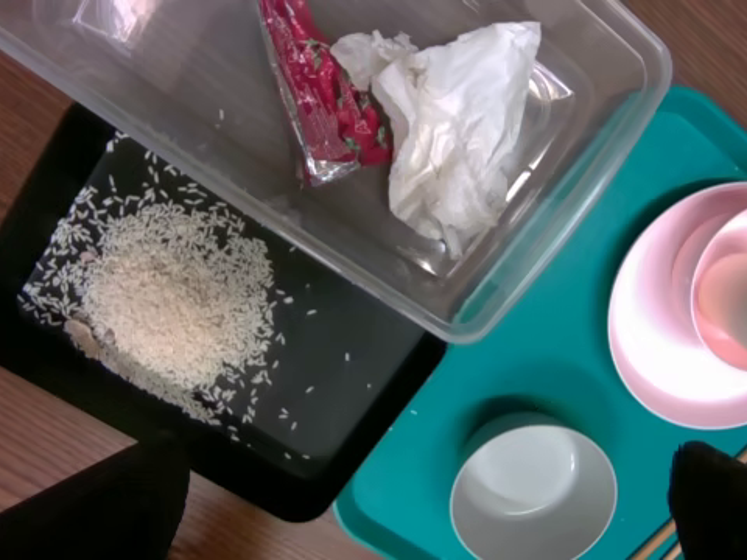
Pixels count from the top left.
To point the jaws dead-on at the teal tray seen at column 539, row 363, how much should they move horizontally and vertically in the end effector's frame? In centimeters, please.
Move 8.2 cm right and 15.4 cm down.
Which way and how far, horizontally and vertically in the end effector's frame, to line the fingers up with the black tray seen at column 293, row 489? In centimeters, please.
It's 10.6 cm left and 24.1 cm down.
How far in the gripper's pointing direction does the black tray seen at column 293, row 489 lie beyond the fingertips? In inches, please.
8.1 in along the approach axis.
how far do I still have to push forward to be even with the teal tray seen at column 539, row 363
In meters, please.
That'd be 0.249 m.
